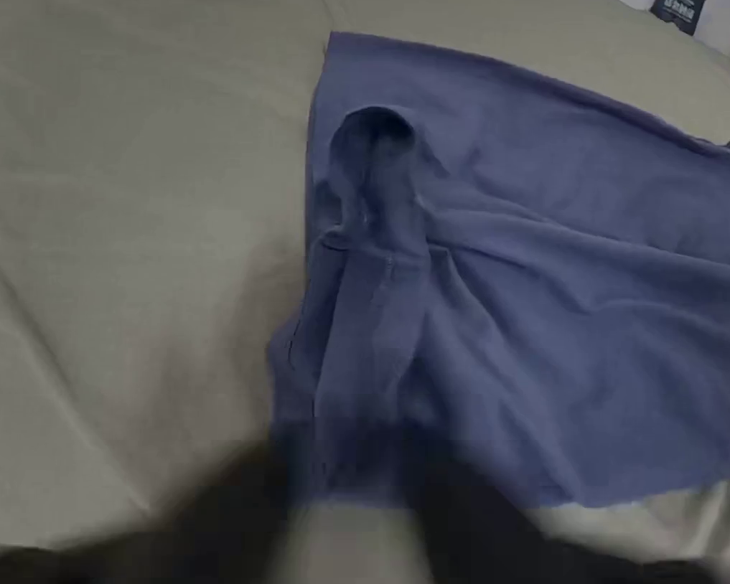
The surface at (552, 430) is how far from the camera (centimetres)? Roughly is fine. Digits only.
16
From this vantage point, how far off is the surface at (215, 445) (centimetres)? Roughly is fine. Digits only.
14
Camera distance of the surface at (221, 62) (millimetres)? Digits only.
255
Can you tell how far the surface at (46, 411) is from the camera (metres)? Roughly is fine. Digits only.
0.13
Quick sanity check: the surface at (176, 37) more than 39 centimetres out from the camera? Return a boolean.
false
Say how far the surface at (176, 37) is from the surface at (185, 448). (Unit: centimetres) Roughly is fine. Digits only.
31
